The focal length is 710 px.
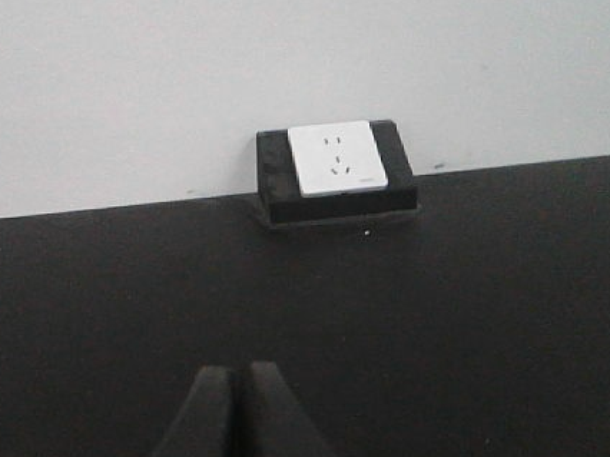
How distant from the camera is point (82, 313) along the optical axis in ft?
1.76

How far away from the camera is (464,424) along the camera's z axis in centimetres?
41.5

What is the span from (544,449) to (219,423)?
13.70 inches

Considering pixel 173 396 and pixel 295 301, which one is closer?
pixel 173 396

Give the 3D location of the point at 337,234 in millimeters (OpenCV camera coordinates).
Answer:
(30, 6, 660)

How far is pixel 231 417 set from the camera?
0.316 ft

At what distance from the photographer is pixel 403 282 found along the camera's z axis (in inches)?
22.54

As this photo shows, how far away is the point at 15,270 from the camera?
606 mm

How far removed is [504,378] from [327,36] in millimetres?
397

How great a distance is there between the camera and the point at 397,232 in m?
0.66

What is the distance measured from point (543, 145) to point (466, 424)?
0.48 meters

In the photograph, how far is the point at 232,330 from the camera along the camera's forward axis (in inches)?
20.00

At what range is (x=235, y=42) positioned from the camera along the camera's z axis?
695mm

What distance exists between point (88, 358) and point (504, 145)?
52.4 cm

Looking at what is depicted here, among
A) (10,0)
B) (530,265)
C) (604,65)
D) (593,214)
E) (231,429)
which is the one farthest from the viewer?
(604,65)

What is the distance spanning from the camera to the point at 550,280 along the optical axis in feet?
1.88

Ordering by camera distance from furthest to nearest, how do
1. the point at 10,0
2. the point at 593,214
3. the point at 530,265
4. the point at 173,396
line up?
the point at 593,214 → the point at 10,0 → the point at 530,265 → the point at 173,396

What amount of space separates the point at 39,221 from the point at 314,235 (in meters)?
0.29

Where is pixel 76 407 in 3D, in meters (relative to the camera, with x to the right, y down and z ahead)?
(-0.142, 0.112, 0.429)

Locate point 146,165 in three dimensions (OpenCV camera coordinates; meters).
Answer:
(-0.166, -0.066, 0.731)

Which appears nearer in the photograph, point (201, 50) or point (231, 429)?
point (231, 429)

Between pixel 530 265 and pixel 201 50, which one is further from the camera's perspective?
pixel 201 50

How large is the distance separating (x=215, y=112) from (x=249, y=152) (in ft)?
0.19
